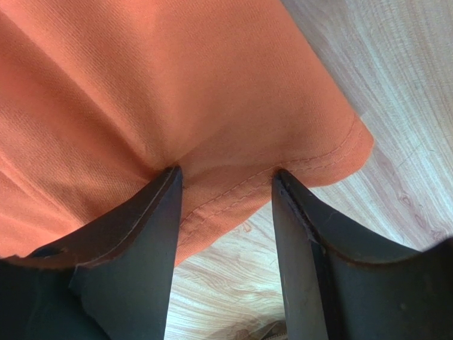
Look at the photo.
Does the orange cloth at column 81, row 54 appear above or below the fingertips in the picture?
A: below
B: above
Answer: B
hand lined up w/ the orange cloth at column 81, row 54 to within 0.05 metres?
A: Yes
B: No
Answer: B
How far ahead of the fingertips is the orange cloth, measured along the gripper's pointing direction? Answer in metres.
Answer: 0.007 metres
